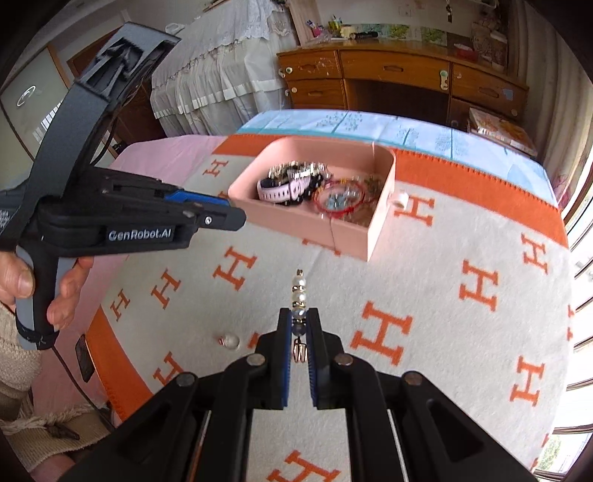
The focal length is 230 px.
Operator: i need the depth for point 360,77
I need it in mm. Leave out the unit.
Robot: 818
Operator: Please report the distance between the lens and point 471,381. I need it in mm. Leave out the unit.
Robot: 123
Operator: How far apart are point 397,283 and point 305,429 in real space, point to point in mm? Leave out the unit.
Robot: 155
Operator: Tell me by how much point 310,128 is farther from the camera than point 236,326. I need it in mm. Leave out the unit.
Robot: 188
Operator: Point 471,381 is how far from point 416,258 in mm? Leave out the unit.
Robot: 133
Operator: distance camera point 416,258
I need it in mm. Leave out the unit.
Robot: 204
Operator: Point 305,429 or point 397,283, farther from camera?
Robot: point 397,283
